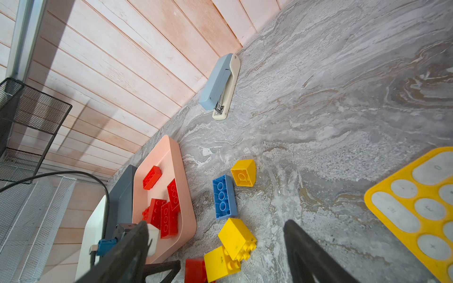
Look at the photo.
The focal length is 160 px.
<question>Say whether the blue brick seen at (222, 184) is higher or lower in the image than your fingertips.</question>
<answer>higher</answer>
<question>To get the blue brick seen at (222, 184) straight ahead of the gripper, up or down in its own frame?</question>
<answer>down</answer>
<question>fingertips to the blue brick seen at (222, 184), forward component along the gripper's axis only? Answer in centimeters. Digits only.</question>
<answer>16.0</answer>
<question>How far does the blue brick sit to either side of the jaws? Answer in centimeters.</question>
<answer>right: 1.6</answer>
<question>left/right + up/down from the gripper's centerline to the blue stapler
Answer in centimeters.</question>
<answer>right: 0.6, up: 0.7</answer>
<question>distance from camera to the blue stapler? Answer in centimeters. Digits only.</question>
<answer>34.4</answer>
